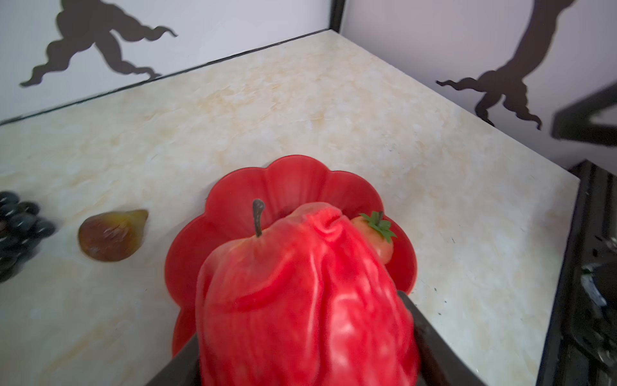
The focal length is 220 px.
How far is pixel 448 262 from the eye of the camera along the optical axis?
0.300m

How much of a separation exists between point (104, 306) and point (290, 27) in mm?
690

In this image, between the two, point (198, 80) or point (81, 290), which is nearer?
point (81, 290)

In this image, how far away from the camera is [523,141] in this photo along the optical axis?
0.526 metres

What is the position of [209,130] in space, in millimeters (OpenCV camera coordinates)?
(-176, -89, 373)

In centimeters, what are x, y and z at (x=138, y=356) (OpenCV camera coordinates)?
(-16.2, 15.1, 20.2)

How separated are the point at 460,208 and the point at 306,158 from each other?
0.875 feet

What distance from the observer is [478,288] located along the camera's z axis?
11.24 inches

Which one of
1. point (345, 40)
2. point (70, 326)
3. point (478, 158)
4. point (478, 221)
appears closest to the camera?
point (70, 326)

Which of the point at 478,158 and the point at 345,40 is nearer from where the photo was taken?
the point at 478,158

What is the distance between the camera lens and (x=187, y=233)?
0.728 ft

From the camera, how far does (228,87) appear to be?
444 mm

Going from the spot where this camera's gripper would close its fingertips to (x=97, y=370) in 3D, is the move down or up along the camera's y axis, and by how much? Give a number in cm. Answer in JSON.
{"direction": "down", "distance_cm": 10.5}

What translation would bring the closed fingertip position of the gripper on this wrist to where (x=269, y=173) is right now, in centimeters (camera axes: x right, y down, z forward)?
(-5.5, -6.4, 18.9)

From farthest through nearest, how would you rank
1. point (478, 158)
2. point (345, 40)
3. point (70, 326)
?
point (345, 40) > point (478, 158) > point (70, 326)

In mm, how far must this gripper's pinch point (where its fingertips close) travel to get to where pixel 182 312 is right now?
151

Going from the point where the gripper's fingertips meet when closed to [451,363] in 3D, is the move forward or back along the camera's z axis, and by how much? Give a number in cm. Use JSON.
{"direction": "back", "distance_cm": 4.0}

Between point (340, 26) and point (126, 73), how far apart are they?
619 mm

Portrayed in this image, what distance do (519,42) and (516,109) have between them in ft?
0.443

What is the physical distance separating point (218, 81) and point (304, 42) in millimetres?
287

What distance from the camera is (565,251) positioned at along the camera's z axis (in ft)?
1.101

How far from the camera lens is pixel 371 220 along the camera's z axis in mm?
245

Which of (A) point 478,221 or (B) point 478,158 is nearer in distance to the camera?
(A) point 478,221

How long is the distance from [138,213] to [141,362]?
0.473 feet

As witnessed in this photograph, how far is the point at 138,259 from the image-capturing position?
0.247 m

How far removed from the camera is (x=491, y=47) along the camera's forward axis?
19.01 inches

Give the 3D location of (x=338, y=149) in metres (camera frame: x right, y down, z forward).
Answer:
(0.050, -0.061, 0.392)
